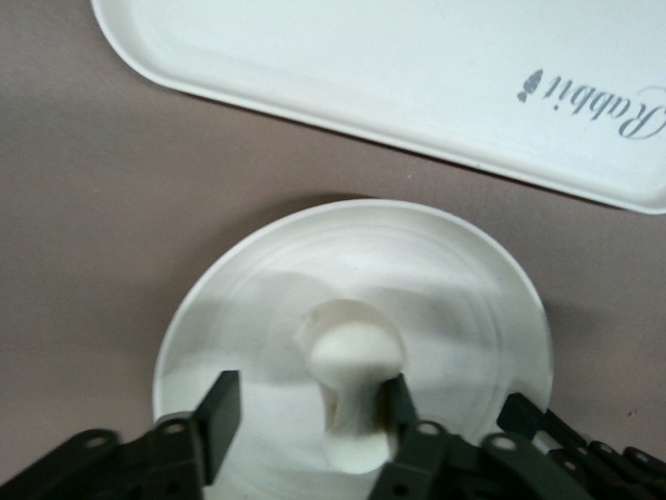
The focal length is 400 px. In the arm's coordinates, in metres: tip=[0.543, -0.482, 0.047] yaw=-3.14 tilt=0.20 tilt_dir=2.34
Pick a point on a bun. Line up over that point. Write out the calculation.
Bun: pixel (352, 364)
Spot straight below the gripper: (303, 355)
Gap right in the image ≈ 0.015 m
Gap up in the image ≈ 0.025 m (as if seen from straight overhead; perspective puts the point's pixel below the landing spot)
Image right, in the arm's axes = (cos(yaw), sin(yaw)) = (cos(-3.14), sin(-3.14)) = (-1.000, -0.002)
Image up, in the arm's axes = (-sin(yaw), cos(yaw)) = (0.002, -1.000)
Move = gap right × image right + gap up × image up = 0.015 × (-1.000, -0.002) + 0.025 × (0.002, -1.000) = (-0.015, -0.025) m
Target = tip + move = (0.543, -0.482) + (-0.015, -0.025) = (0.528, -0.507) m
Distance to move = √((-0.015)² + (-0.025)²) = 0.029 m
Lined up already (within 0.02 m)? 0.029 ≥ 0.02, so no
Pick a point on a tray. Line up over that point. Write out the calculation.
Tray: pixel (416, 61)
Spot straight below the gripper: (303, 355)
Gap right in the image ≈ 0.057 m
Gap up in the image ≈ 0.141 m
Image right, in the arm's axes = (cos(yaw), sin(yaw)) = (cos(-3.14), sin(-3.14)) = (-1.000, -0.002)
Image up, in the arm's axes = (-sin(yaw), cos(yaw)) = (0.002, -1.000)
Move = gap right × image right + gap up × image up = 0.057 × (-1.000, -0.002) + 0.141 × (0.002, -1.000) = (-0.057, -0.141) m
Target = tip + move = (0.543, -0.482) + (-0.057, -0.141) = (0.486, -0.623) m
Distance to move = √((-0.057)² + (-0.141)²) = 0.152 m
Lined up already (within 0.02 m)? 0.152 ≥ 0.02, so no
